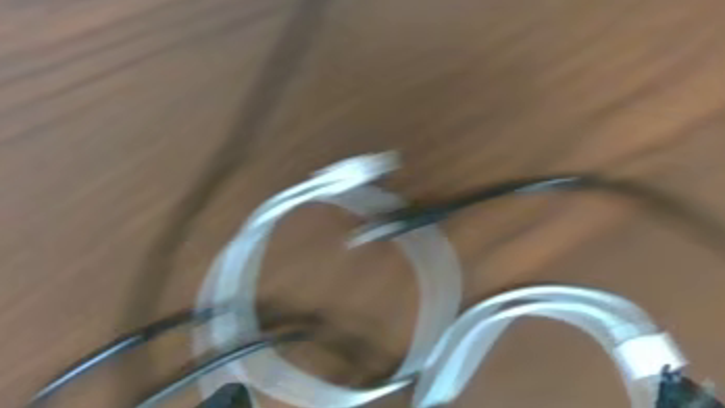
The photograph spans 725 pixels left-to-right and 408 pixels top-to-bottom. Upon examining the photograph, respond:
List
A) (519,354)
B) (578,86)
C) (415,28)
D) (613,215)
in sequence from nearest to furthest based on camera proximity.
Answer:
(519,354), (613,215), (578,86), (415,28)

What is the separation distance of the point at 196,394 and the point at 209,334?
2.7 cm

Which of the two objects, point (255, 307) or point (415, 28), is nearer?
point (255, 307)

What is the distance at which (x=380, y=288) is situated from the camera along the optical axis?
317mm

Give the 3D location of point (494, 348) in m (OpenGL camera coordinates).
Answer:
(0.060, -0.066, -0.301)

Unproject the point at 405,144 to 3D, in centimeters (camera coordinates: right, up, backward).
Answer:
(2.3, 3.0, -34.5)

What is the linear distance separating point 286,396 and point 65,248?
13.1 centimetres

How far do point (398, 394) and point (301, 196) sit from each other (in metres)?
0.11

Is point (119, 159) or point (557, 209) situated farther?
point (119, 159)

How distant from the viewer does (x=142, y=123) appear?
0.36 m

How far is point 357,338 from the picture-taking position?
0.31 m

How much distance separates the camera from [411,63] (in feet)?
1.19

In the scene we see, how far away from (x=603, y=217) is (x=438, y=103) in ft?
0.34

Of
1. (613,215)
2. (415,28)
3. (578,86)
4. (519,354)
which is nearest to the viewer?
(519,354)

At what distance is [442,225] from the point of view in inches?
12.82

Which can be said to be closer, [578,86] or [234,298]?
[234,298]

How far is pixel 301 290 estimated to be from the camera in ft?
1.05

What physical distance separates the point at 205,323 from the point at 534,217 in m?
0.16

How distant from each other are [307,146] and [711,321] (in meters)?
0.21

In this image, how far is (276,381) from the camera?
0.30 m

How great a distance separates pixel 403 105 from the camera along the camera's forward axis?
1.161ft

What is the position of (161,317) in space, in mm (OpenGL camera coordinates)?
(-91, -52, -322)

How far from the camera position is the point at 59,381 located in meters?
0.32
